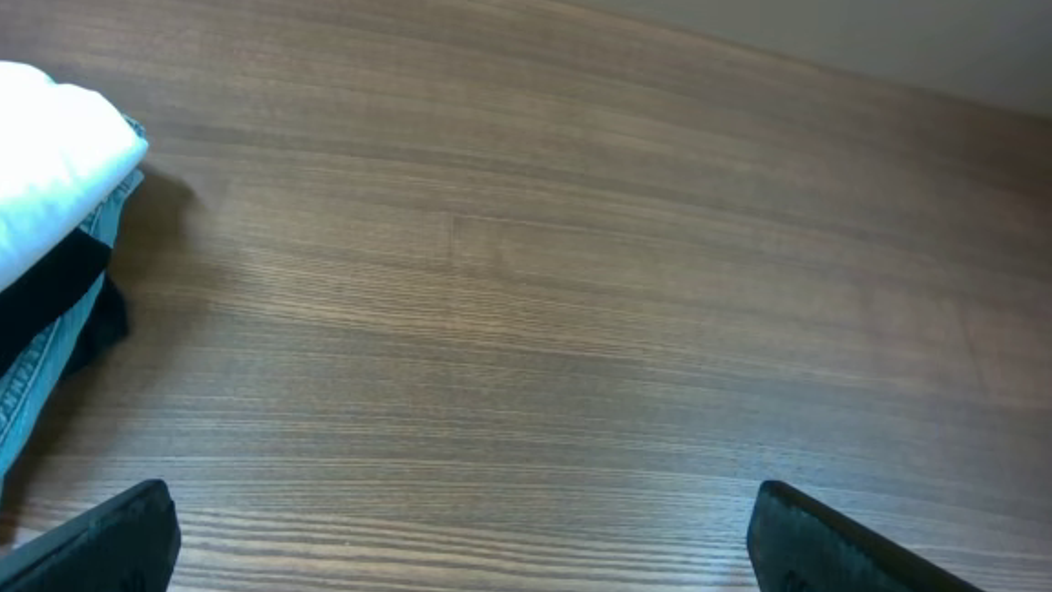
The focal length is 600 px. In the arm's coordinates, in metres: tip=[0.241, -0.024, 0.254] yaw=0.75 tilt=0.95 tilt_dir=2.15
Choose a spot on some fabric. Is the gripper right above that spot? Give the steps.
Fabric: pixel (11, 147)
Where the gripper would land: (353, 574)
Offset right in the image ≈ -0.170 m
Offset up in the image ≈ 0.158 m
Image right, in the arm's axes = (cos(yaw), sin(yaw)) = (cos(0.75), sin(0.75)) = (0.732, 0.682)
Image up, in the arm's axes = (-sin(yaw), cos(yaw)) = (-0.682, 0.732)
Move = offset right × image right + offset up × image up = -0.170 × (0.732, 0.682) + 0.158 × (-0.682, 0.732) = (-0.232, 0.000) m
Target = tip + move = (0.241, -0.024) + (-0.232, 0.000) = (0.009, -0.024) m
Distance to move = √((-0.232)² + 0.000²) = 0.232 m
Lined up (within 0.02 m)? 0.232 ≥ 0.02, so no
